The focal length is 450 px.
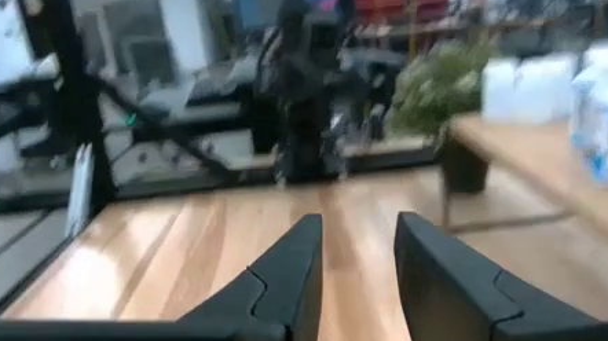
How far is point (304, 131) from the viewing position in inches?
30.14

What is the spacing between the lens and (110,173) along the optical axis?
0.799 meters

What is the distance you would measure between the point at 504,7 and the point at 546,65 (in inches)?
185.76

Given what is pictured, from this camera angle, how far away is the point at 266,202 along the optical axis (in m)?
0.742

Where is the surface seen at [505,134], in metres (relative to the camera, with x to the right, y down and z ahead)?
(0.205, -0.037, 0.445)

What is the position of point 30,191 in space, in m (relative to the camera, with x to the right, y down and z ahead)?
(-0.517, 0.040, 0.853)

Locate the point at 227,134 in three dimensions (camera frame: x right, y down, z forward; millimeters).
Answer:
(-203, -98, 1197)

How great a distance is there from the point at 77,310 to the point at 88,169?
321 millimetres

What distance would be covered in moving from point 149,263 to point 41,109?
57.6cm

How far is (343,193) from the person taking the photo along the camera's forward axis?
0.743 meters

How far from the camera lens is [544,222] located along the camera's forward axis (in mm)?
563

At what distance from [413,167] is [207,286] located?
44.3cm

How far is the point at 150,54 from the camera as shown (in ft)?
14.379

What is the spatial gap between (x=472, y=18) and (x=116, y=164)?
463.7cm

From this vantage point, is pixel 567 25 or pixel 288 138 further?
pixel 567 25

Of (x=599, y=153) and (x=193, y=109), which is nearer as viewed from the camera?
(x=599, y=153)

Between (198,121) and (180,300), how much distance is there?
737 millimetres

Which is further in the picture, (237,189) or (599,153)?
(237,189)

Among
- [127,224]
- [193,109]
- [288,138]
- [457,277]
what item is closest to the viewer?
[457,277]

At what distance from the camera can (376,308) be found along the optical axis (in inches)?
17.46

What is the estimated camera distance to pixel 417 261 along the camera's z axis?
85mm

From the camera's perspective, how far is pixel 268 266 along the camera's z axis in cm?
7.7

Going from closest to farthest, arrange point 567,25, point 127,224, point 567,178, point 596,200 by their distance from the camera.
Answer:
point 596,200, point 567,178, point 127,224, point 567,25
